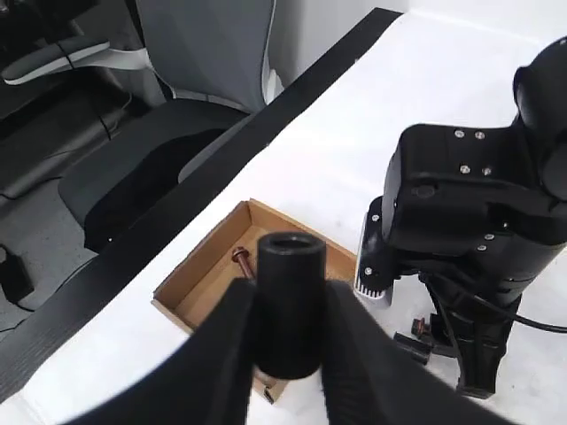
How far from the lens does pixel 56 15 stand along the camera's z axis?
106.7 cm

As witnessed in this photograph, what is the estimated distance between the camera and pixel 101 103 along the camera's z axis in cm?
190.4

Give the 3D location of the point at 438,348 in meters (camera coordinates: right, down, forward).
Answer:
(0.138, 0.139, 0.395)

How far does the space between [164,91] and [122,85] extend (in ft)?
2.023

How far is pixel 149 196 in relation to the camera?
1012 mm

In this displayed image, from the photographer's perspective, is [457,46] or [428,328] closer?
[428,328]

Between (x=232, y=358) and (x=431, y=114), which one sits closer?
(x=232, y=358)

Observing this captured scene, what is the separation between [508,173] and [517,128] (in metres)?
0.028

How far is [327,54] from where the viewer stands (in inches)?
28.85

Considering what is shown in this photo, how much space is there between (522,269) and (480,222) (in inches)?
1.95

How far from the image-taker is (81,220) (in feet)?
3.330

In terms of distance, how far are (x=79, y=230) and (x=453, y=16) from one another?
1333 millimetres

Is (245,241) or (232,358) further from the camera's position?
(245,241)

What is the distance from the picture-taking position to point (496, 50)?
0.662m

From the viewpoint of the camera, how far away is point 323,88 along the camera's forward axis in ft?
2.224

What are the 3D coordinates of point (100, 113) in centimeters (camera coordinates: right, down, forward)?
(-77.5, -33.7, 185.8)

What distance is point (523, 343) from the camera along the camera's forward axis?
397 millimetres

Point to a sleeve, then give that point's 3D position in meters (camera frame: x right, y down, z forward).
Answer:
[288,310], at (0.001, 0.028, 0.104)
